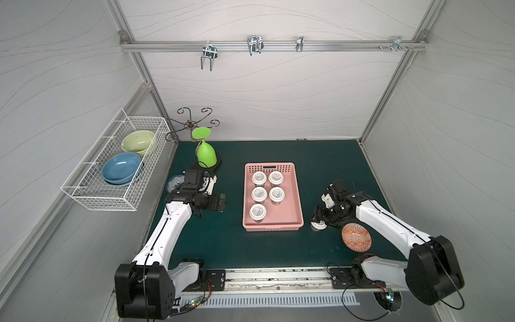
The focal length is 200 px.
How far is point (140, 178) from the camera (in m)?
0.626
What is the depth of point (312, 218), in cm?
82.9
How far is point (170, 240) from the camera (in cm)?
46.7
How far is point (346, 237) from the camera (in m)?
0.853
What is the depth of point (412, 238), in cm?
45.5
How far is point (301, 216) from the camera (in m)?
0.837
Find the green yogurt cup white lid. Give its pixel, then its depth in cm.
(259, 178), 98.2 cm
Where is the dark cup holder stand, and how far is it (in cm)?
(190, 124), 85.1 cm
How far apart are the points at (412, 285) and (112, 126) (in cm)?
102.9
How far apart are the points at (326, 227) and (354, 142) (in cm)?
66.8
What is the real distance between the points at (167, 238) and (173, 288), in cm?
11.1
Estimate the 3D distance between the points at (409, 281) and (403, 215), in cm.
58.8
